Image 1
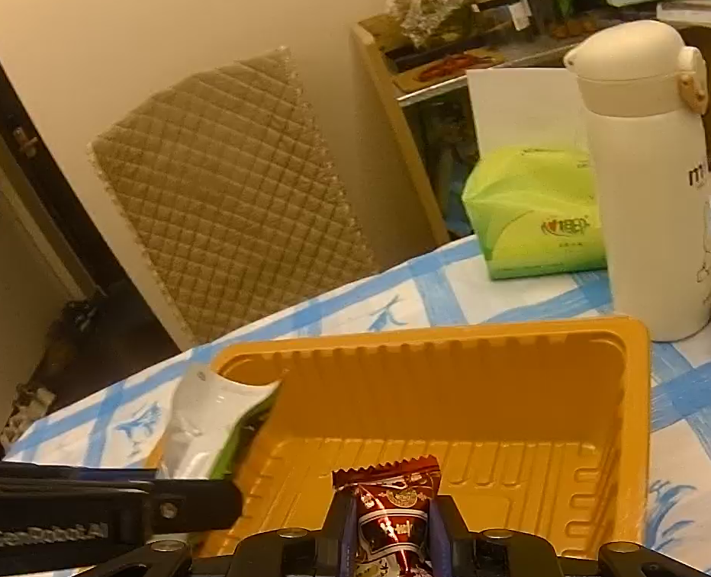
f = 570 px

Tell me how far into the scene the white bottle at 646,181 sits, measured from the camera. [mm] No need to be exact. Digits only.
265
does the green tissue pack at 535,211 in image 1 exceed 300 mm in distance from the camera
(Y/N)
Y.
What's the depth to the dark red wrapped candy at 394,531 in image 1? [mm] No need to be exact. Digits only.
126
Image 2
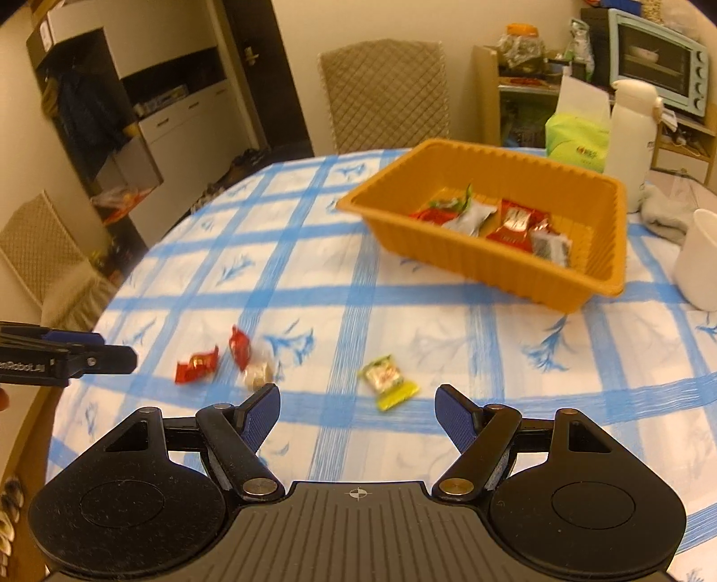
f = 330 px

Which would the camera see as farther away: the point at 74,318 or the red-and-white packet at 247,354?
point at 74,318
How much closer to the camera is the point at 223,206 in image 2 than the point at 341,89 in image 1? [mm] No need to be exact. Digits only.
650
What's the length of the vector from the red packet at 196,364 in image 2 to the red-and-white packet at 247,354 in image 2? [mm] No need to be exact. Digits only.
51
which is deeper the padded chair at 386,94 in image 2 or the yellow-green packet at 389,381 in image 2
padded chair
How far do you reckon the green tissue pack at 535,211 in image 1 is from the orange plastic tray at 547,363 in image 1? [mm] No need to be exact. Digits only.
151
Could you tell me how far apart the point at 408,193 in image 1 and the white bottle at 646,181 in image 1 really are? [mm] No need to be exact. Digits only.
1071
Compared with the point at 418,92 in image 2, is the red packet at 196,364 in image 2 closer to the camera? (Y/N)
Y.
